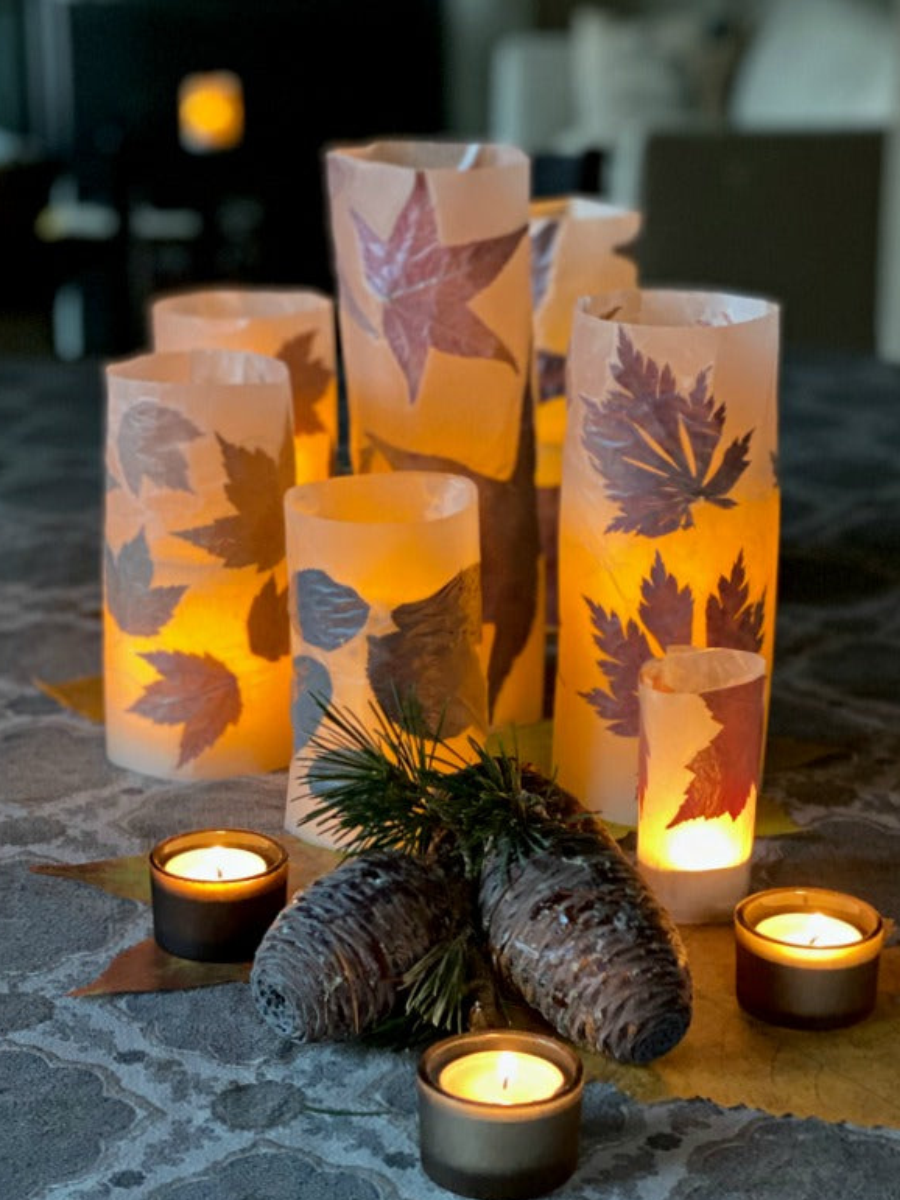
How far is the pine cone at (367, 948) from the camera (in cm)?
61.2
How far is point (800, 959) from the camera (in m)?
0.639
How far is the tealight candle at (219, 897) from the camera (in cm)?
68.3
